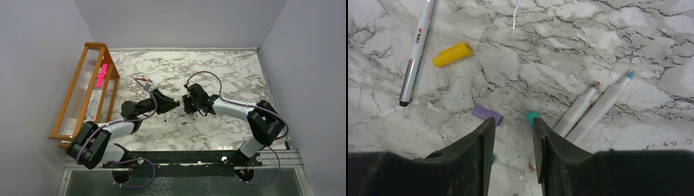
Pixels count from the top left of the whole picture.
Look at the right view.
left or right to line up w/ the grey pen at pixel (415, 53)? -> Left for the grey pen at pixel (415, 53).
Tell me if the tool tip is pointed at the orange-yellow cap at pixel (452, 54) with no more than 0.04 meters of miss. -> no
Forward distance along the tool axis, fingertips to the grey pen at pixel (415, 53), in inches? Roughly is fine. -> The grey pen at pixel (415, 53): 3 inches.
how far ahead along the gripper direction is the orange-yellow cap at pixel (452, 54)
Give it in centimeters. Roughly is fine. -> That'd be 7 centimeters.
